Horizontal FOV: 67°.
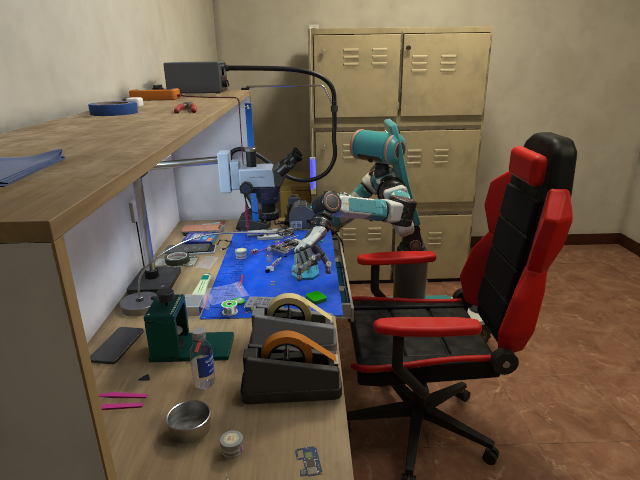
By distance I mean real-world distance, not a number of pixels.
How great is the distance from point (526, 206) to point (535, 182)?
90 mm

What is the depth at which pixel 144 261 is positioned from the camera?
5.478 ft

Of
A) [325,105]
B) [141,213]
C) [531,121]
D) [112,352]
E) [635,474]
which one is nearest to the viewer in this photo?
[112,352]

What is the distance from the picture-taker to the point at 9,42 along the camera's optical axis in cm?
96.5

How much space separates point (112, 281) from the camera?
1396 mm

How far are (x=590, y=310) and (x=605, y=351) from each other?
1.440 ft

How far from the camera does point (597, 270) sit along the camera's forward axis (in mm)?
3350

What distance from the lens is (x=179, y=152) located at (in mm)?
2027

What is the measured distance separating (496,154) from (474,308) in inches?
61.44

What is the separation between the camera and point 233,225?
2.068 meters

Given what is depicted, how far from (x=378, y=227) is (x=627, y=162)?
6.702 ft

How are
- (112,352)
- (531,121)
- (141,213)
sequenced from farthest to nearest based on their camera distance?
(531,121), (141,213), (112,352)

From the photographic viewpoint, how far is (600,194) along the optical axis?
3.657 meters

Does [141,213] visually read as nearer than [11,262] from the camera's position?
No

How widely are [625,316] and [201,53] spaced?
2.855m

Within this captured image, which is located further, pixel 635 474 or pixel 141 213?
pixel 635 474

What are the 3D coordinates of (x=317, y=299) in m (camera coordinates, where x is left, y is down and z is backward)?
(0.007, 0.173, -1.400)

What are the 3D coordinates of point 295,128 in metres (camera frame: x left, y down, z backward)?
(0.174, -0.790, -3.416)

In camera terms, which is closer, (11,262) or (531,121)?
(11,262)

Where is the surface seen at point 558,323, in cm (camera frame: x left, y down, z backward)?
(-133.9, 46.9, -270.8)

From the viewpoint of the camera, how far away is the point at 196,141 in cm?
201.3

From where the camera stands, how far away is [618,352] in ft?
8.010

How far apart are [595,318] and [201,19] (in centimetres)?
283.0
